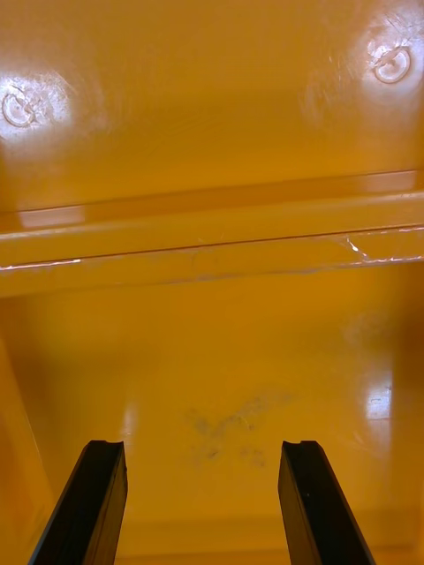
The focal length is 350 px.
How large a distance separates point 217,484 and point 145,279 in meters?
0.204

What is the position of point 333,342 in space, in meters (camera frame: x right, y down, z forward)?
(0.087, 0.041, 0.235)

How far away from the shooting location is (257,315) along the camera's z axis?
23.0 centimetres

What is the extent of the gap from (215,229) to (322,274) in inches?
4.00

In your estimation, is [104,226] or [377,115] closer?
[104,226]

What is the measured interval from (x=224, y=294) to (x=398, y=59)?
161 mm

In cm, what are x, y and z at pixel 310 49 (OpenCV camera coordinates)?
(5.6, -12.3, 18.3)

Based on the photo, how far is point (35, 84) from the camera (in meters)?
0.191

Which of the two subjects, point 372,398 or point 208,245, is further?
point 372,398

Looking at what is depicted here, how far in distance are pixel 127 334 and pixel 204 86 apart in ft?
0.520

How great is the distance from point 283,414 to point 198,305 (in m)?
0.105

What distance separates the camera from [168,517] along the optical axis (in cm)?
28.9

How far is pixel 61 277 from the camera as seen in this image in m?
0.159

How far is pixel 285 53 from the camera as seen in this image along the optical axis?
0.184 metres

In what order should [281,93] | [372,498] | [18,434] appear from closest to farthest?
[281,93] < [18,434] < [372,498]

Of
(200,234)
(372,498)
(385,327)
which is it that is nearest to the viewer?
(200,234)

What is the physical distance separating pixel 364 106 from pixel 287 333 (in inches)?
5.60

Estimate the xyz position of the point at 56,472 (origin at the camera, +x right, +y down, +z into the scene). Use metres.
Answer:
(-0.119, 0.153, 0.276)

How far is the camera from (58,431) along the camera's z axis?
0.264 meters

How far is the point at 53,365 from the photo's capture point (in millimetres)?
246

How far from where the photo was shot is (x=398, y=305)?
0.226 metres

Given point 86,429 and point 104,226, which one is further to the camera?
point 86,429

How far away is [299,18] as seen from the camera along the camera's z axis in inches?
7.03
